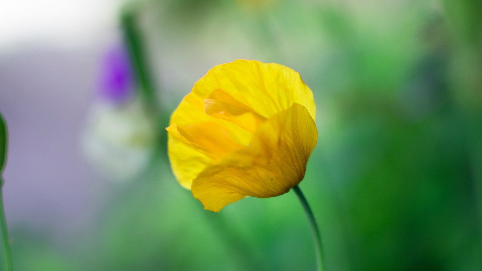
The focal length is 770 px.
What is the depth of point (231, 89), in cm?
24.3
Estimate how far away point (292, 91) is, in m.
0.243
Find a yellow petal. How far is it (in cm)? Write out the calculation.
Location: (262, 161)
Endpoints: (202, 201), (315, 124)
Span in pixels = √((315 − 202)² + (201 − 124)²) = 137 px
True span ≈ 4.3 cm
Distance = focal length × true span / span in pixels = 770 × 4.3 / 137 = 24.2 cm
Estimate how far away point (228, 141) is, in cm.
24.9
